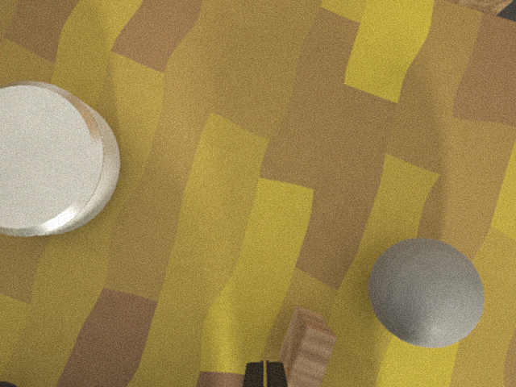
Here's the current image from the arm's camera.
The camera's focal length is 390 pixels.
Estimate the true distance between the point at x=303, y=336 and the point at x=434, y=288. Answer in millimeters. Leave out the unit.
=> 65
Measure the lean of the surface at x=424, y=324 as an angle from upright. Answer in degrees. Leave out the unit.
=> 55
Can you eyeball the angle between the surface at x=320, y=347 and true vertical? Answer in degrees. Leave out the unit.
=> 90
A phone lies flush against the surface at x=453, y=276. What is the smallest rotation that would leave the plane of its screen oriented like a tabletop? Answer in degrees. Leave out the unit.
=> 23
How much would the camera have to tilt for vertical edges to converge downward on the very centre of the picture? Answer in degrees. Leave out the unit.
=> 5
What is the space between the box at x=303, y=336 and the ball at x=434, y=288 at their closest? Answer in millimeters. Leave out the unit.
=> 26
